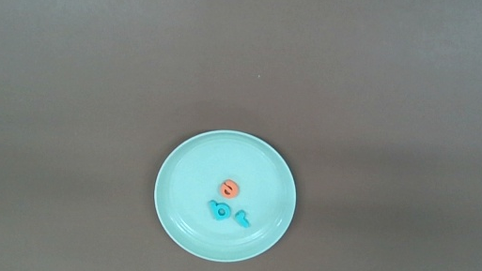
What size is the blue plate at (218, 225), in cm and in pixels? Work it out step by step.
Real span ≈ 19.7 cm
Edge pixels: (155, 195), (295, 195)
Apparent span = 295 - 155 = 140 px
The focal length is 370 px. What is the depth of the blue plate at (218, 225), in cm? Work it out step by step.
Distance from the camera = focal length × real span / apparent span = 370 × 19.7 / 140 = 52.1 cm
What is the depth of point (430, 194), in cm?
53.2
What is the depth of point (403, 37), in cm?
47.1
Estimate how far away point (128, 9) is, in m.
0.465
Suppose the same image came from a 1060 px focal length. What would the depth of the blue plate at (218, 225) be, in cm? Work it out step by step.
Distance from the camera = focal length × real span / apparent span = 1060 × 19.7 / 140 = 149.2 cm
